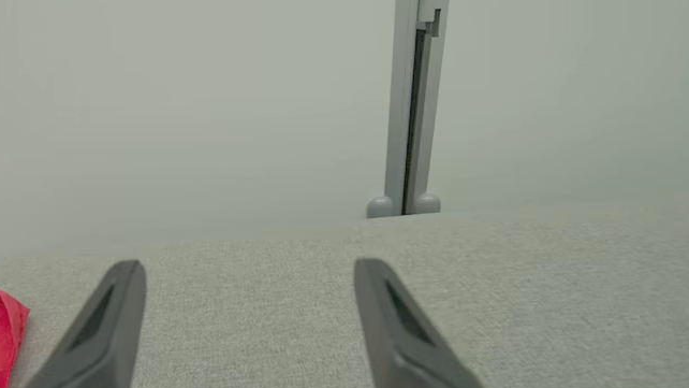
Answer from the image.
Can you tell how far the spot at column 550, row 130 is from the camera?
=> 33.0 inches or so.
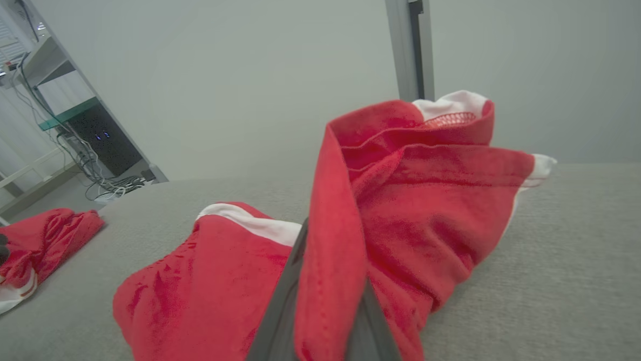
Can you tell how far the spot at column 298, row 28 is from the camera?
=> 21.2 inches or so.
